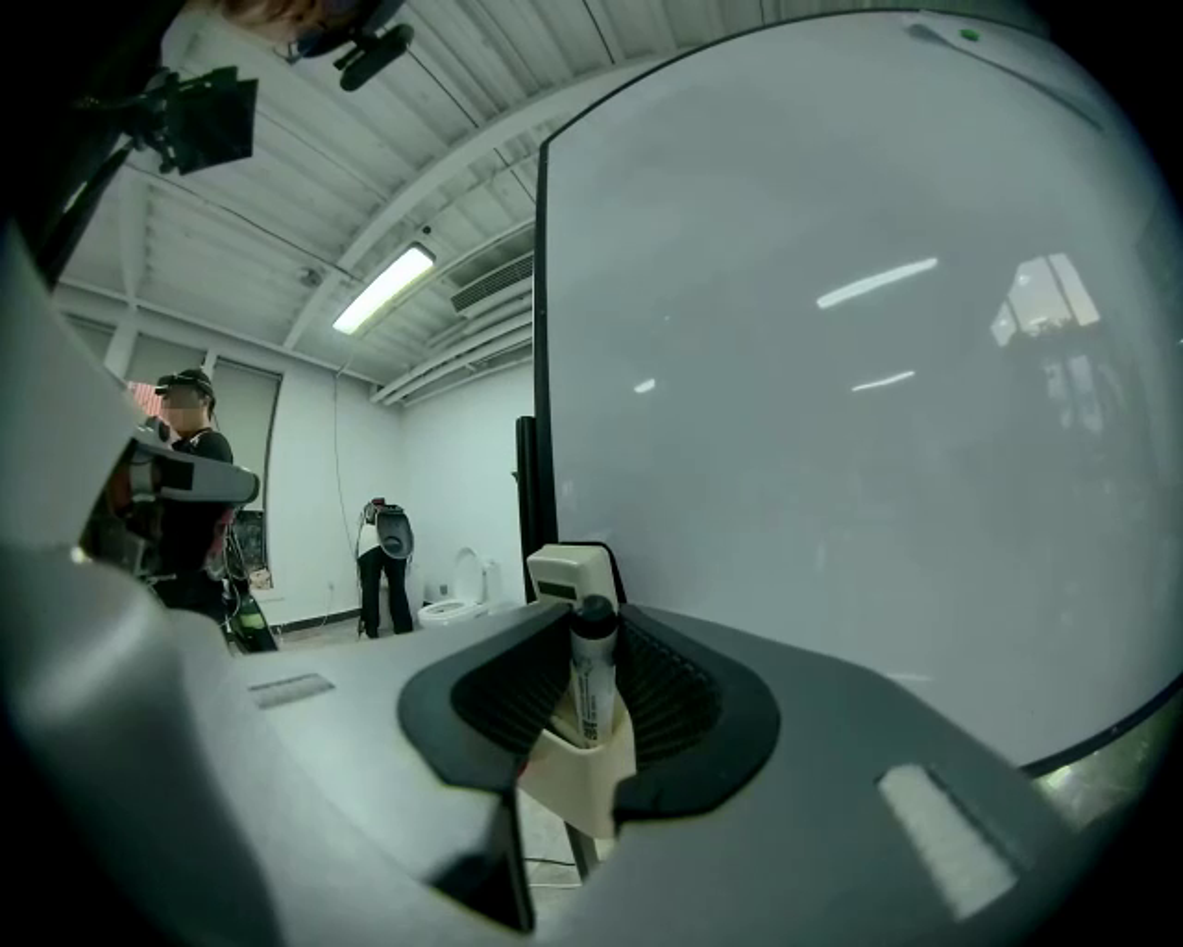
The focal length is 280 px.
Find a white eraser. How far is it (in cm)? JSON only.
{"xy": [570, 572], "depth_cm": 16.6}
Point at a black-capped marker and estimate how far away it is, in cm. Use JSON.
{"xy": [592, 664], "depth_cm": 9.6}
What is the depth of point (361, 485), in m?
2.670
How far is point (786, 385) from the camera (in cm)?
14.0
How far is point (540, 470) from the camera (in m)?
0.256
